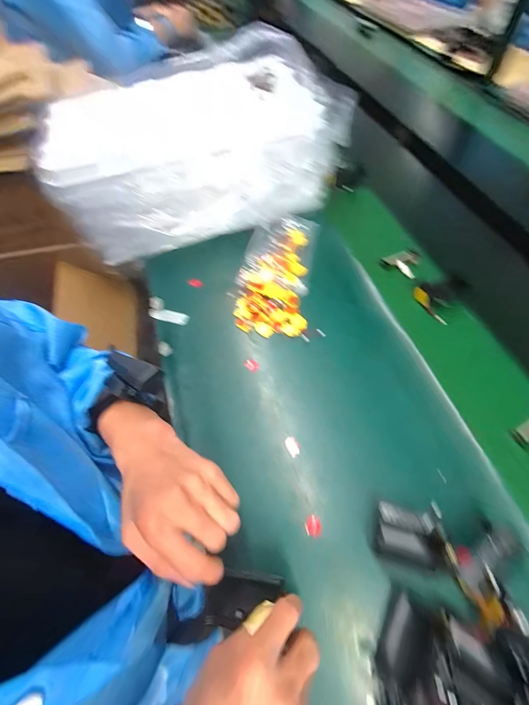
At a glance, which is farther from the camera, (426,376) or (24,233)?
(24,233)

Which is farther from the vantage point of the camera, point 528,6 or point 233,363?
point 528,6

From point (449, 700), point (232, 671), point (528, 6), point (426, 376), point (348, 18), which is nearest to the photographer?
point (232, 671)

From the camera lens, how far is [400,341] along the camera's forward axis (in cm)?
40.3

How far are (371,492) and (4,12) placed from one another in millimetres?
1679

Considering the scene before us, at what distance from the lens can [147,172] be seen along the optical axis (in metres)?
0.48

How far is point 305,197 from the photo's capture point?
0.57 meters

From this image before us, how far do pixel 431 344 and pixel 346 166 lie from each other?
453 mm

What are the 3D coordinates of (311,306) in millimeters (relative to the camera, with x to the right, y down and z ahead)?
(79, -72, 473)

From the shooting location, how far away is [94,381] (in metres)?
0.32

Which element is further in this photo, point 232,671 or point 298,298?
point 298,298

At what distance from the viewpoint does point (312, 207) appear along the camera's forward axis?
594 millimetres

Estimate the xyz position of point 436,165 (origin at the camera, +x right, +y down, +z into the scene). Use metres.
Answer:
(0.415, -0.445, 0.700)

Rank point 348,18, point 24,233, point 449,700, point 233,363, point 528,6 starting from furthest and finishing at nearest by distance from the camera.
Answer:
point 348,18
point 528,6
point 24,233
point 233,363
point 449,700

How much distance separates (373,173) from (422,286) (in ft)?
1.40

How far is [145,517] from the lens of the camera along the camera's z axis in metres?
0.21

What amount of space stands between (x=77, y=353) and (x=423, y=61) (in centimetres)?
140.1

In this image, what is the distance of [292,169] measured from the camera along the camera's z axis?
0.52 meters

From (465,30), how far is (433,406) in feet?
4.76

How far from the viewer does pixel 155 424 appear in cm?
30.3

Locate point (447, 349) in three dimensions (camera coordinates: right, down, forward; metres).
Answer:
(0.304, -0.004, 0.462)

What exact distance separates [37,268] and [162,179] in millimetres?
283

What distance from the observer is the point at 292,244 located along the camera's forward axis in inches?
21.51
